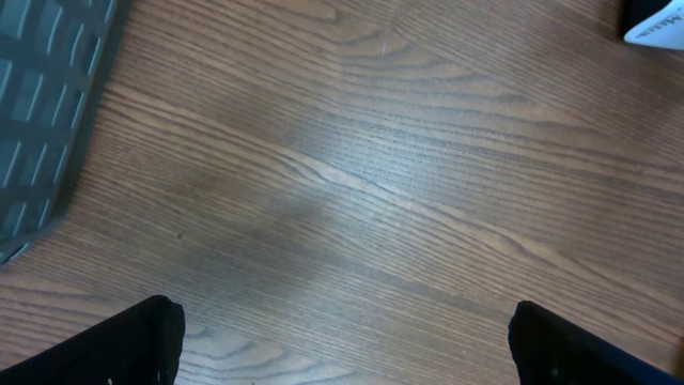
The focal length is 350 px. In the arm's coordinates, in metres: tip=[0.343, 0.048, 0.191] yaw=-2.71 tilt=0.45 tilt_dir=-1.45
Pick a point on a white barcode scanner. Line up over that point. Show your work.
White barcode scanner: pixel (652, 16)
Going straight down, the gripper lands at: (307, 227)
Error right in the image ≈ 0.281 m
Error up in the image ≈ 0.179 m
Image right, in the arm's axes = (cos(yaw), sin(yaw)) = (cos(-2.71), sin(-2.71)) = (-0.908, -0.418)
Image up, in the arm's axes = (-sin(yaw), cos(yaw)) = (0.418, -0.908)
Move = error right × image right + error up × image up = 0.281 × (-0.908, -0.418) + 0.179 × (0.418, -0.908) = (-0.180, -0.280) m
Goal = tip + move = (0.343, 0.048) + (-0.180, -0.280) = (0.163, -0.232) m
Length of the move = √((-0.180)² + (-0.280)²) = 0.333 m
Lined up to begin with (within 0.02 m)? 0.333 ≥ 0.02, so no
